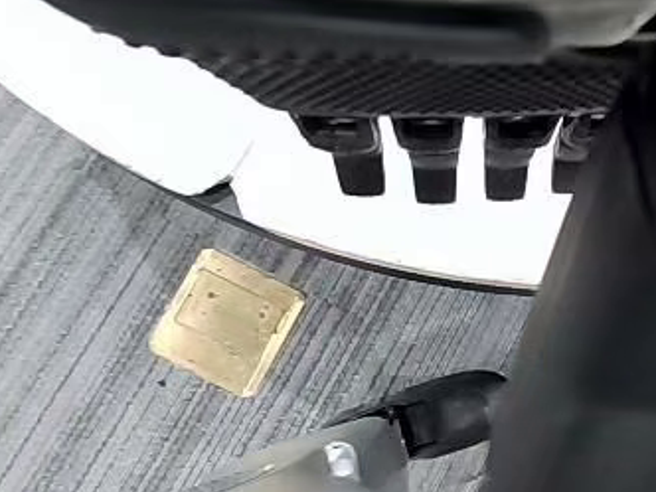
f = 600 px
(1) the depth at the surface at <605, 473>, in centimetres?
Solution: Somewhere near 5.5 centimetres.
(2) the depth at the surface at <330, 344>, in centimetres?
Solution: Somewhere near 60.3 centimetres.
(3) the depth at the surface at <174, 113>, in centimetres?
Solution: Somewhere near 24.4 centimetres.
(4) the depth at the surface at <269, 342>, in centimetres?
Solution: Somewhere near 61.3 centimetres.
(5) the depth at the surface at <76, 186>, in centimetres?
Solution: Somewhere near 68.3 centimetres.
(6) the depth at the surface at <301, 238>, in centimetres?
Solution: Somewhere near 22.8 centimetres.
